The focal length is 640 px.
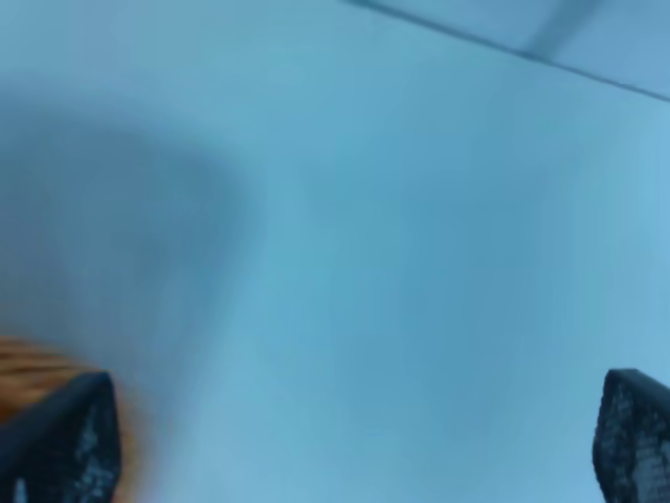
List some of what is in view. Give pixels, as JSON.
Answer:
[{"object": "basket", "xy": [26, 370]}]

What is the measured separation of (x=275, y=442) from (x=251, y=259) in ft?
0.29

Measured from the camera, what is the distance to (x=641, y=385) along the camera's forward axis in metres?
0.12

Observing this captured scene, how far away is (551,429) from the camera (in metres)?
0.30

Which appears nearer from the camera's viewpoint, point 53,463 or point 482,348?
point 53,463

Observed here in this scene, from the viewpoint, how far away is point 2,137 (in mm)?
309

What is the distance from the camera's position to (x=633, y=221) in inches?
12.13

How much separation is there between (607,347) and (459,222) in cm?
9.2

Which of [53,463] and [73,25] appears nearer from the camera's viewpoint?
[53,463]

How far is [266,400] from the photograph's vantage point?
305mm

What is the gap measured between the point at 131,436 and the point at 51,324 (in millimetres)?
65

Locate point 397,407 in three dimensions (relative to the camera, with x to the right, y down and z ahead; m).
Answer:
(0.029, 0.074, 0.304)

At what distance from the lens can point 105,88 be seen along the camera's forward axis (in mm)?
311

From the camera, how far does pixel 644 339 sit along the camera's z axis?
306mm

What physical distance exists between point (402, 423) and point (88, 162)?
0.20m

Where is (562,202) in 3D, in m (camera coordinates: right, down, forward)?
(0.108, -0.024, 0.309)

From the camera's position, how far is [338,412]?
11.98 inches
